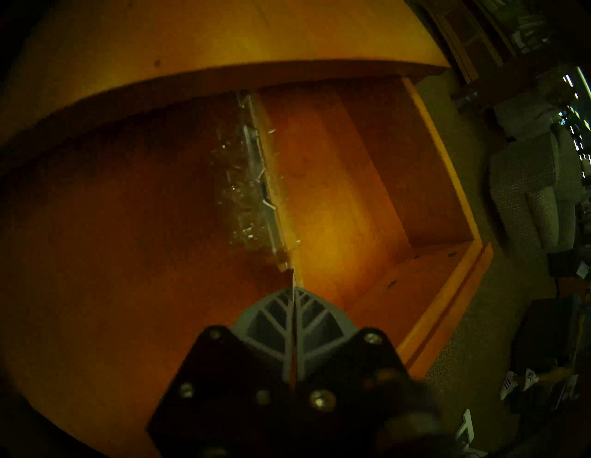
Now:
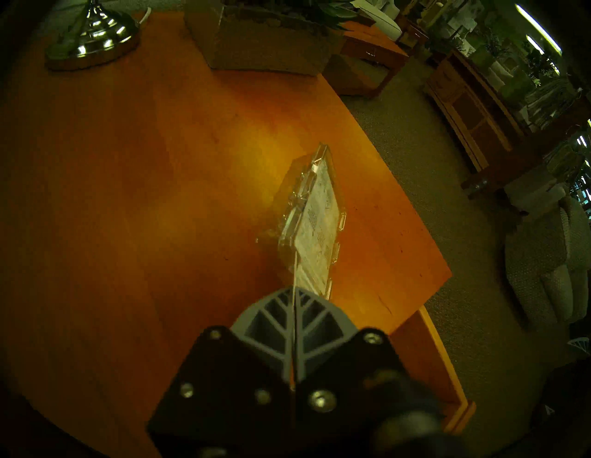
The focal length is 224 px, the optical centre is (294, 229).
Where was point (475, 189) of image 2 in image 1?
[464, 101]
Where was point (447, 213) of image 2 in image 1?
[435, 119]
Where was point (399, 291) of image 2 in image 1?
[381, 30]
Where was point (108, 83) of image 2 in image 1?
out of view
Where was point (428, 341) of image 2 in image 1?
[424, 140]
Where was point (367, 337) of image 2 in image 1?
on the gripper
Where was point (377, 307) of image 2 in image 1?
[346, 22]
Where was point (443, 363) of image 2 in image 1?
[446, 171]
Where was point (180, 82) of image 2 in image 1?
out of view
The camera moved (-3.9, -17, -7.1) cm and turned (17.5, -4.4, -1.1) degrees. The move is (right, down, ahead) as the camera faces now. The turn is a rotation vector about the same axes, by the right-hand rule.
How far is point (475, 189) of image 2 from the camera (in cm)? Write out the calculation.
Same point in image 1: (464, 101)
Lens distortion: too large to triangulate
Estimated depth ≈ 175.4 cm
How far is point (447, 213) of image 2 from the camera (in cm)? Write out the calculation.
Same point in image 1: (435, 119)
Lens distortion: too large to triangulate
Estimated depth ≈ 154.5 cm
